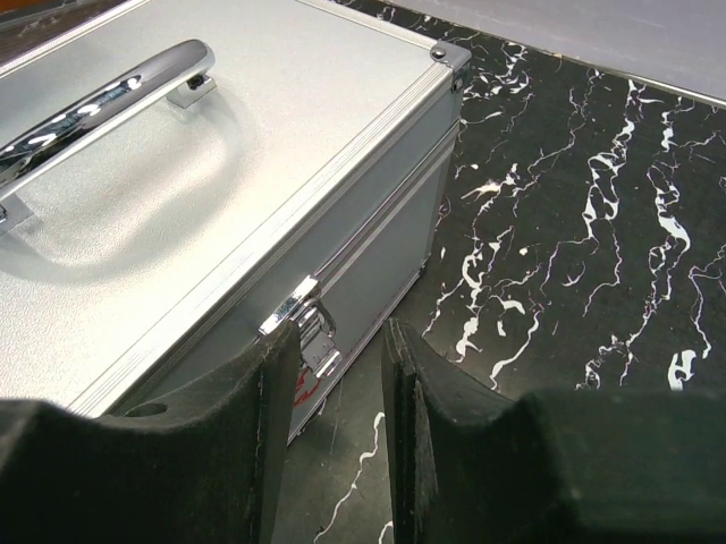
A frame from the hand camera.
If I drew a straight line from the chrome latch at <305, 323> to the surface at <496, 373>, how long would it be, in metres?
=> approximately 0.161 m
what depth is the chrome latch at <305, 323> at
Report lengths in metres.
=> approximately 0.159 m
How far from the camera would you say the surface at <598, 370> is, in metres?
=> approximately 0.277 m
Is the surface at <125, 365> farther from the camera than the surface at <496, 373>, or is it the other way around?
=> the surface at <496, 373>
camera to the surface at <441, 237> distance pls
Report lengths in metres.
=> approximately 0.332 m
